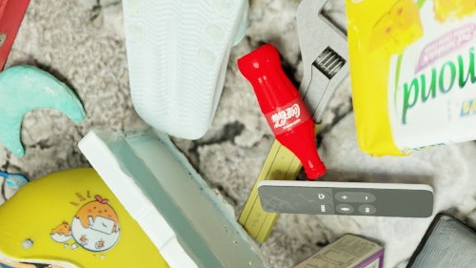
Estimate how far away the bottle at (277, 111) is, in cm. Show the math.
Edge pixels: (253, 50), (320, 177)
Actual size across the view ≈ 12.2 cm
Size in pixels = √((320 - 253)² + (177 - 50)²) = 144 px
Focal length ≈ 870 px
Distance = focal length · actual size / size in pixels = 870 · 12.2 / 144 = 73.7 cm
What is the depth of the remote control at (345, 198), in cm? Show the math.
Edge pixels: (257, 196), (434, 201)
Actual size across the view ≈ 15.1 cm
Size in pixels = √((434 - 257)² + (201 - 196)²) = 177 px
Distance = focal length · actual size / size in pixels = 870 · 15.1 / 177 = 74.2 cm
